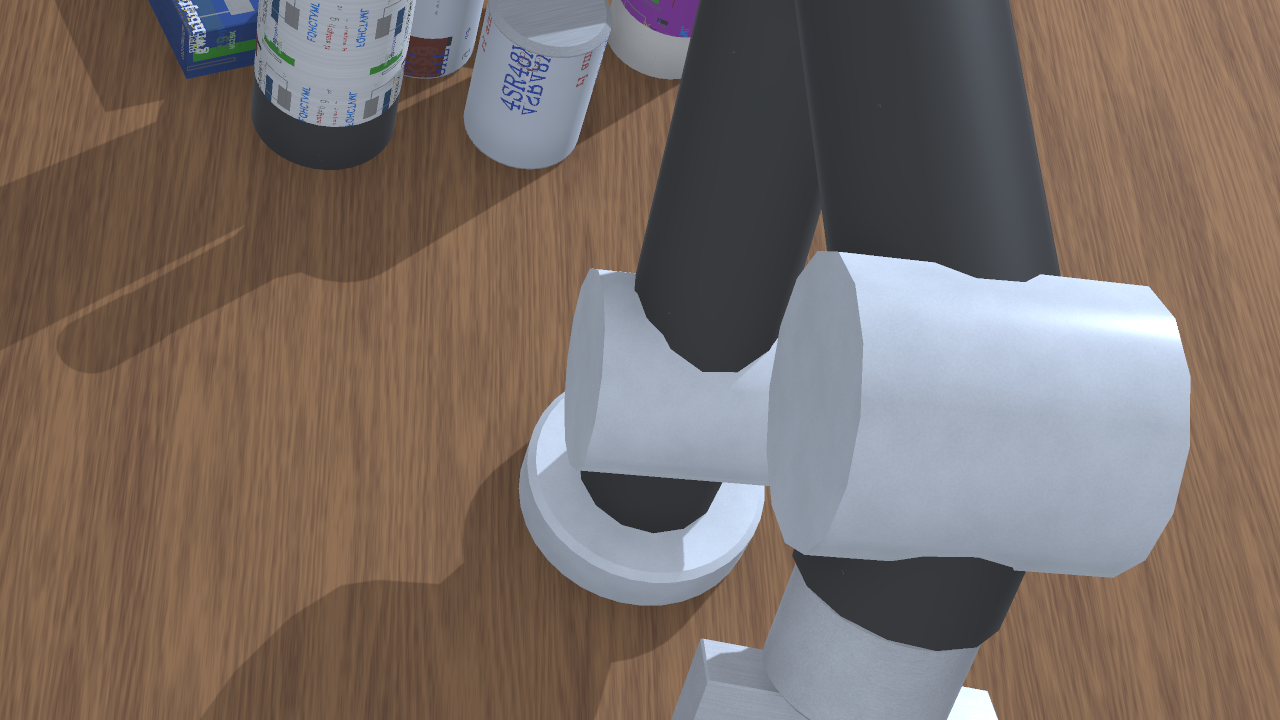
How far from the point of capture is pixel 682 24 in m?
1.148

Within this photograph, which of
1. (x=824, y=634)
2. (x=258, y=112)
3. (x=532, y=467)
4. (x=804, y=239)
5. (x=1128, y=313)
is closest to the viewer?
(x=1128, y=313)

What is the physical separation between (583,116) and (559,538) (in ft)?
0.971

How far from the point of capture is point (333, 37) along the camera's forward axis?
98.9 cm

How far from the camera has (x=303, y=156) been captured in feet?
3.518

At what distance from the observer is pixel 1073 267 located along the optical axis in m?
1.177

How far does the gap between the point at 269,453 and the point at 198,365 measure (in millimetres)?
68

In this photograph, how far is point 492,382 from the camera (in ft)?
3.356

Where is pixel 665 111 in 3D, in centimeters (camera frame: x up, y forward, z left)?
(16.3, 117.3, -1.7)

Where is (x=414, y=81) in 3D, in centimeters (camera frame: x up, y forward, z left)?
(17.8, 113.8, 14.4)

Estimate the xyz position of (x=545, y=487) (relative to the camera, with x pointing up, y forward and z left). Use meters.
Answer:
(-0.068, 0.951, 0.050)

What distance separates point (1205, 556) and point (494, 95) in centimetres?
50.8

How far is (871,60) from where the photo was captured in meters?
0.621

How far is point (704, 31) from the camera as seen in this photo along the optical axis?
0.776 metres

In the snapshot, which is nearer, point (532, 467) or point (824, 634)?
point (824, 634)

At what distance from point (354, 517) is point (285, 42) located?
27.1cm

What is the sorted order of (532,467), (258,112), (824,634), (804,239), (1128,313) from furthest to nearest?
(258,112) > (532,467) > (804,239) > (824,634) > (1128,313)

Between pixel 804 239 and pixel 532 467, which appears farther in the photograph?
pixel 532 467

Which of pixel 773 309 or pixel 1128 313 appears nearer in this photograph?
pixel 1128 313

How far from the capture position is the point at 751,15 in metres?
0.752

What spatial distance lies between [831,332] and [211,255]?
0.550m

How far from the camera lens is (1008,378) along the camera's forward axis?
55.4 cm

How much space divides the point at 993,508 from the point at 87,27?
2.459 ft
